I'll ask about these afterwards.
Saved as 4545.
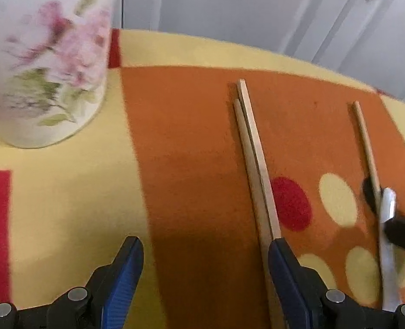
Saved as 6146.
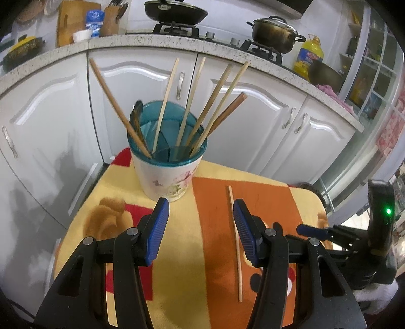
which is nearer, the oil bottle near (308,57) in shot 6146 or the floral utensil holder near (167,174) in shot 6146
floral utensil holder

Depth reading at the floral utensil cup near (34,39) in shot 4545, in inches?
3.3

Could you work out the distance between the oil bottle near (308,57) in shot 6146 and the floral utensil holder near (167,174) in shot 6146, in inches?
42.6

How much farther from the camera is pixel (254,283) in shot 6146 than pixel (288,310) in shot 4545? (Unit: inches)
4.4

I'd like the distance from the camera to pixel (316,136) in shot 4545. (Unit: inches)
7.6

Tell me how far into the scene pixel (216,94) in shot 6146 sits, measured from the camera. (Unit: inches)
8.7

